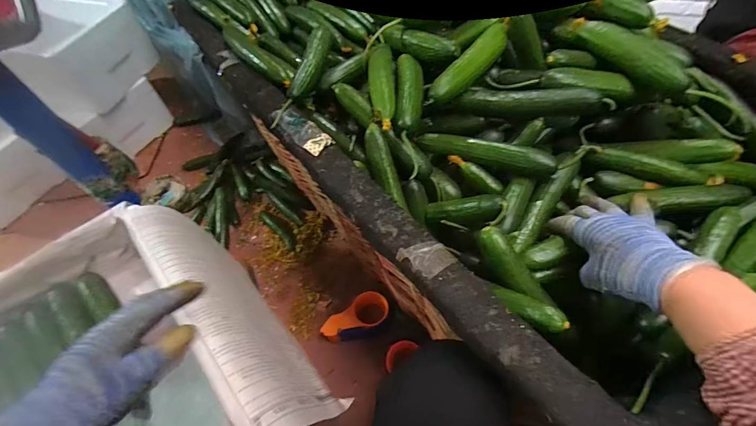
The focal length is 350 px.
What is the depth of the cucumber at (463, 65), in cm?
47.2
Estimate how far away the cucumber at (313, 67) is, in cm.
53.7
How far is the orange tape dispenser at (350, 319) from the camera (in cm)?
79.3
